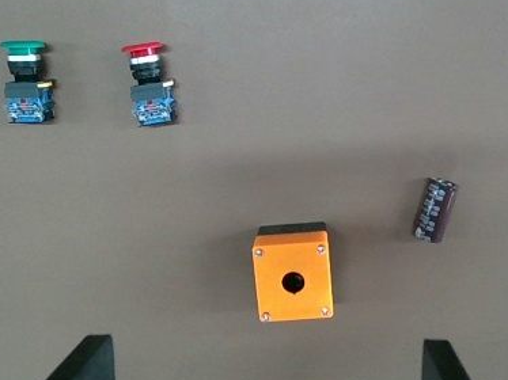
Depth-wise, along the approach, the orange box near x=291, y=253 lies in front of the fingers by 33cm.
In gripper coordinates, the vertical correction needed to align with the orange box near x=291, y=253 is 7cm down.
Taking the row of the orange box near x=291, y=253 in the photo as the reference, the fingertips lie below it.
